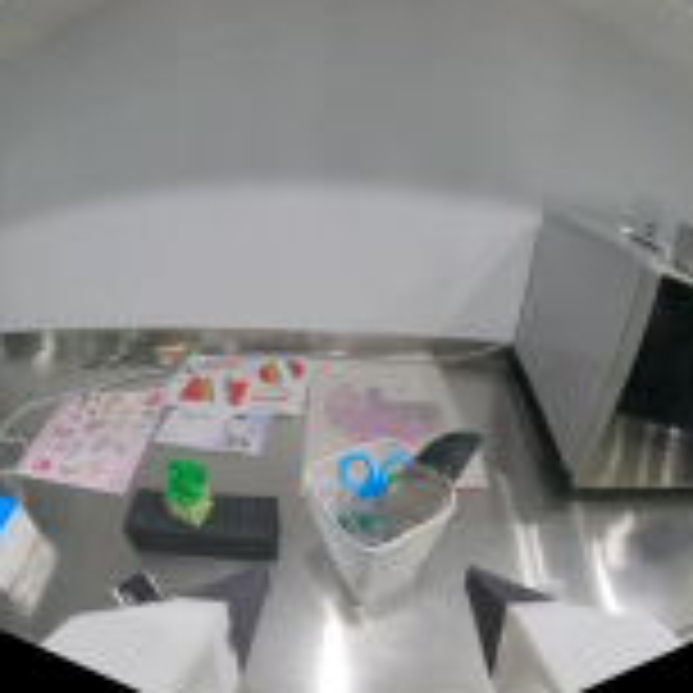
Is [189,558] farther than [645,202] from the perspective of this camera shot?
No

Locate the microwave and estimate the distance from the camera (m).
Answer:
[681,357], 0.542 m

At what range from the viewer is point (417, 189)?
23.40 inches

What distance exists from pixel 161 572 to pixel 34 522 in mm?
196

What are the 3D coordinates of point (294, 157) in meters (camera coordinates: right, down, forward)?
(-0.083, -0.299, 0.573)

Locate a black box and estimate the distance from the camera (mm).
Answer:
(207, 522), 331 mm

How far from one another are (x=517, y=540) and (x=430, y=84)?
64.1cm

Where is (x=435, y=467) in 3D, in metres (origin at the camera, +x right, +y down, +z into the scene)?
(0.062, 0.084, 0.264)

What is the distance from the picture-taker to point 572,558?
1.075 ft

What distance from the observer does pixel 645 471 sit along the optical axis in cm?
43.4

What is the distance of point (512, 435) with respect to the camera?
0.518 metres

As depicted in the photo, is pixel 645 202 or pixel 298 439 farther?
pixel 645 202

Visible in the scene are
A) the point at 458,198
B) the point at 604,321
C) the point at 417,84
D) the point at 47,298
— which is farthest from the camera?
the point at 47,298

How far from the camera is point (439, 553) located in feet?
1.138

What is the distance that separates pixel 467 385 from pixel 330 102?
1.668ft

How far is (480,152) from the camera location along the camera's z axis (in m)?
0.562

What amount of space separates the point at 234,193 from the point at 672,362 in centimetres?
83.1

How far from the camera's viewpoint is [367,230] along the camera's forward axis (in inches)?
24.69

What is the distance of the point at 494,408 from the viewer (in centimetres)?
58.0

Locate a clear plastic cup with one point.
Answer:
(380,522)
